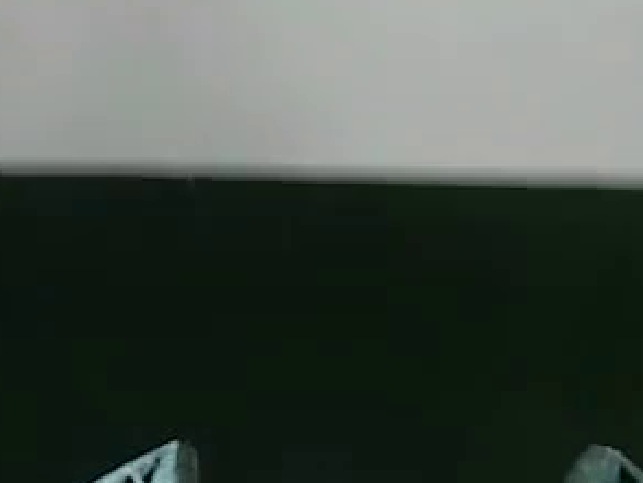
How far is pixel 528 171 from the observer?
0.48 m

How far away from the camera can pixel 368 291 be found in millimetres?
432

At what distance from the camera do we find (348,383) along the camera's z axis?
1.309ft

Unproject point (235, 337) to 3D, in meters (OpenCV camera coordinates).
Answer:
(-0.037, 0.042, 0.425)

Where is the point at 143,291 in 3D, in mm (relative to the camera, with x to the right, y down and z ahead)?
(-83, 23, 453)

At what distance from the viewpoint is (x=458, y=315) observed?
41.6 cm

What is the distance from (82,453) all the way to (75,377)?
0.135 ft

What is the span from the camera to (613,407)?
0.37 metres

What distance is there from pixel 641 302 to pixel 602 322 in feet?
0.06

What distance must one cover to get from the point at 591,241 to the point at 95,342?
8.82 inches

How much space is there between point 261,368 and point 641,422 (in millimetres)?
151

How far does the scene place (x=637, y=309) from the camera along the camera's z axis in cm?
40.5

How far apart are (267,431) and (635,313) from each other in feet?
0.51

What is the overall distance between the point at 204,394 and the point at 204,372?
12 millimetres

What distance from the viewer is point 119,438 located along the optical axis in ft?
1.30

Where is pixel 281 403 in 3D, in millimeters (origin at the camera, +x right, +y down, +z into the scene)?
(-16, 66, 397)

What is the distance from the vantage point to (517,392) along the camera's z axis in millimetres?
385

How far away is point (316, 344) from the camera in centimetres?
41.6
